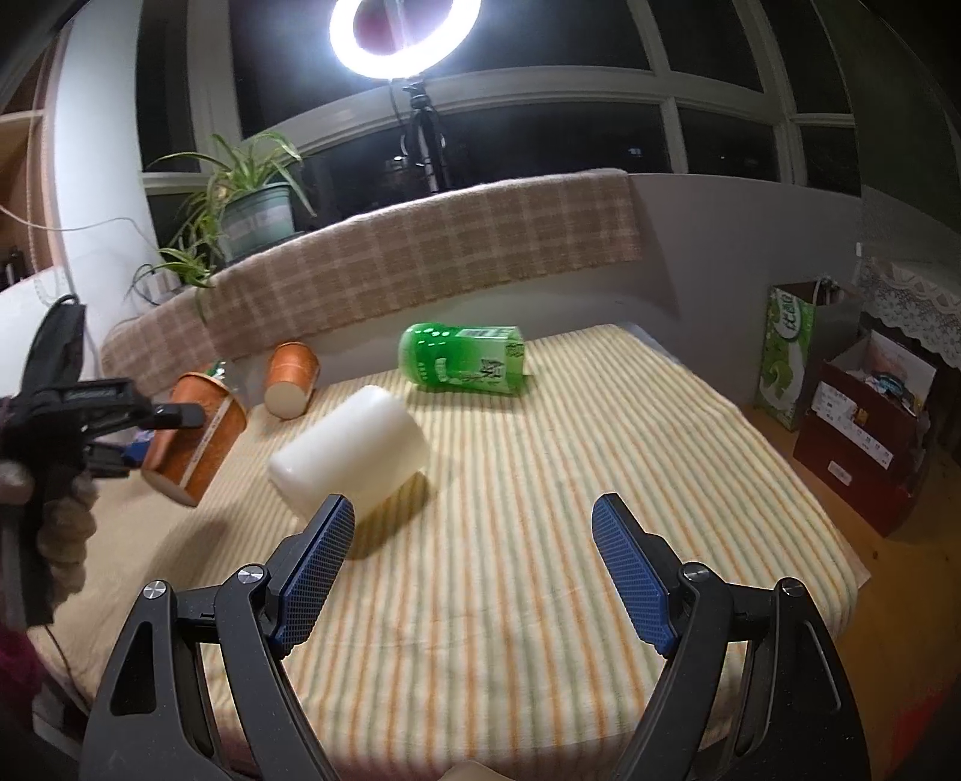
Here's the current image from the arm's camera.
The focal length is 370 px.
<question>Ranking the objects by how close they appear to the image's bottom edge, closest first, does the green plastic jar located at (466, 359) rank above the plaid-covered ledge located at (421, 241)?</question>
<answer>yes</answer>
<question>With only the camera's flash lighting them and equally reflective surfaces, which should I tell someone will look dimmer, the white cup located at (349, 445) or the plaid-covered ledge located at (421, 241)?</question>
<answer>the plaid-covered ledge</answer>
